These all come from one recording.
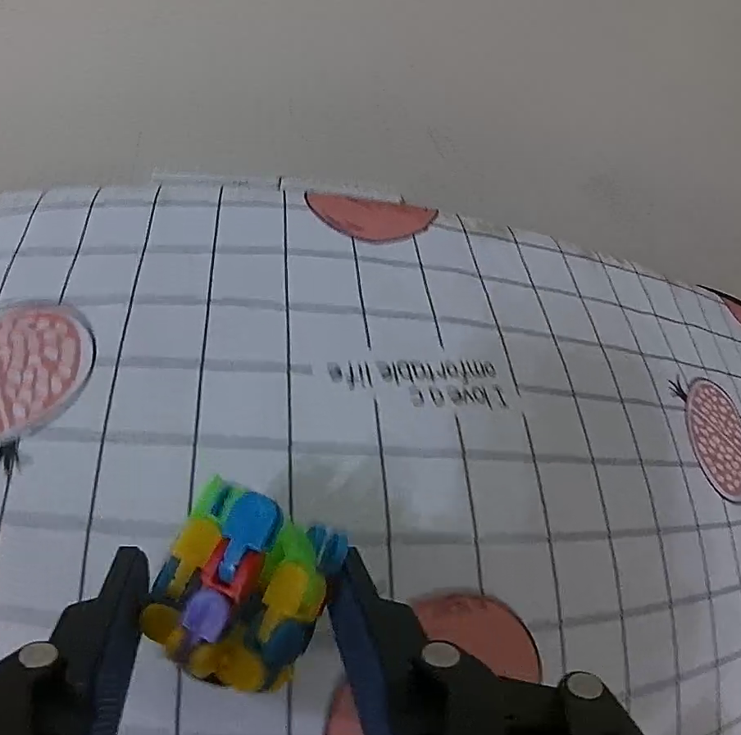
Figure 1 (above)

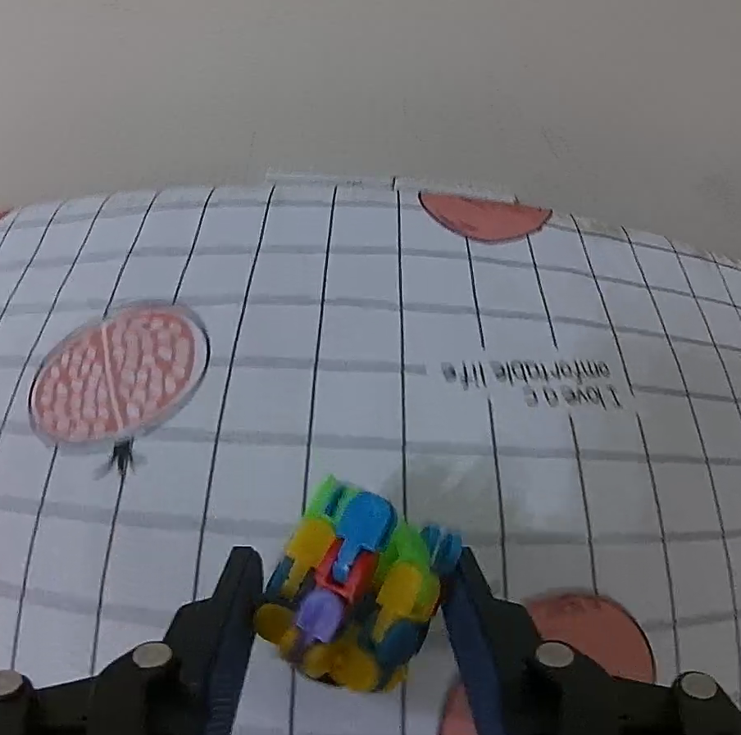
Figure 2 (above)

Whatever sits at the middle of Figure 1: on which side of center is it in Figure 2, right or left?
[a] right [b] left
a
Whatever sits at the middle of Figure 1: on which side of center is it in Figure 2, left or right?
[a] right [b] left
a
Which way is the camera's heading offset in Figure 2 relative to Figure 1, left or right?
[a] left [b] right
a
